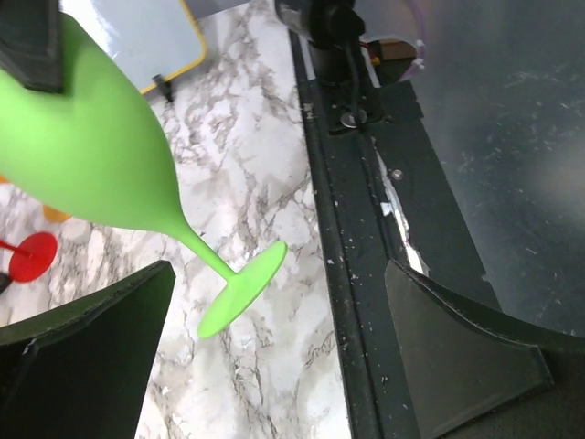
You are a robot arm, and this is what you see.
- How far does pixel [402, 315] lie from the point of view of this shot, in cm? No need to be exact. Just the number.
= 13
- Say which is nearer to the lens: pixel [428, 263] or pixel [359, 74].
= pixel [428, 263]
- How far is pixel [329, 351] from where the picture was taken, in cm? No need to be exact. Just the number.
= 33
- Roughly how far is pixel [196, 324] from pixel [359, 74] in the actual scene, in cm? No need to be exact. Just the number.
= 36
